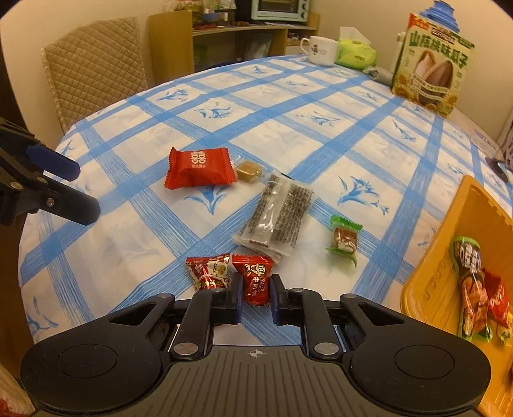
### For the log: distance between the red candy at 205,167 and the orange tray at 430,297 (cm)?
24.5

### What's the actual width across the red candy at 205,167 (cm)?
3.5

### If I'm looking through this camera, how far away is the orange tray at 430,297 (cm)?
16.9

